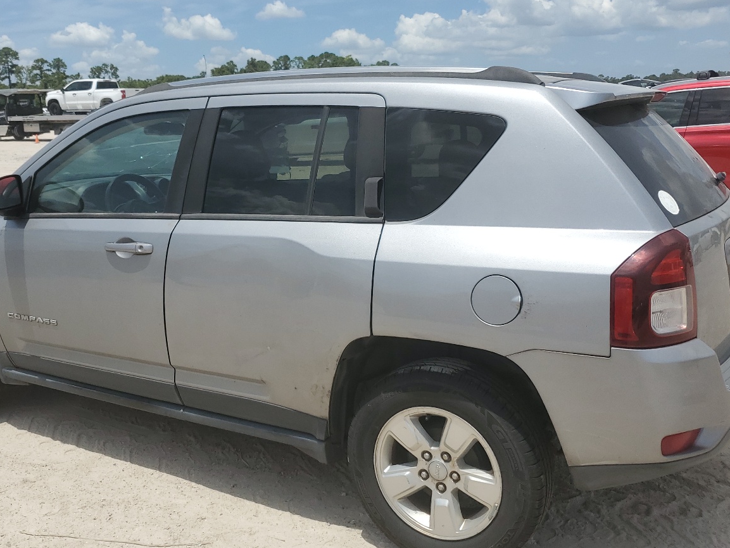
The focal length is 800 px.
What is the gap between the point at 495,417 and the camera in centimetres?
286

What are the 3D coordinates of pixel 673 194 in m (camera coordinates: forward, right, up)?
(2.95, 1.11, 0.29)

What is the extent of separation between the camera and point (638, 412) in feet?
8.84

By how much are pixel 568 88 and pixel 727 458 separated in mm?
2159

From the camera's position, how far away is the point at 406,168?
3.09 meters

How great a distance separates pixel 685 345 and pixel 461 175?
96cm

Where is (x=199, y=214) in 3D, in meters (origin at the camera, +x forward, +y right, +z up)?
(3.53, -0.74, 0.27)

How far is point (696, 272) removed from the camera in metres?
2.78

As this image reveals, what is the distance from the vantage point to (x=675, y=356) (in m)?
2.69

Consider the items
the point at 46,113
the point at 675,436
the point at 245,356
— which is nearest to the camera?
the point at 675,436

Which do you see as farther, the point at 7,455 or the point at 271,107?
the point at 7,455

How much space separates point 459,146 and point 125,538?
7.02ft

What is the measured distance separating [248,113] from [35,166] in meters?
1.31

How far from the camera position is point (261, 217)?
336 centimetres

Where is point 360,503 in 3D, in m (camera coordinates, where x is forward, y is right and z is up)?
(3.72, -0.02, -1.06)

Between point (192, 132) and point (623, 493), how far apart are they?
2.57 metres

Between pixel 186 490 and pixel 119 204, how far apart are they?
141cm

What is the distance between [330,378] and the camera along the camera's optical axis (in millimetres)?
3214

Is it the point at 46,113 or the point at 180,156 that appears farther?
the point at 46,113

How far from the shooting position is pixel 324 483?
154 inches

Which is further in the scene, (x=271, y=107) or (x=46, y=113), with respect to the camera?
(x=46, y=113)

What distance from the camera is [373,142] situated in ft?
10.4

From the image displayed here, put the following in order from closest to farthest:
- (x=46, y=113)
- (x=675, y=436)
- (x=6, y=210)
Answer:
(x=675, y=436) → (x=6, y=210) → (x=46, y=113)
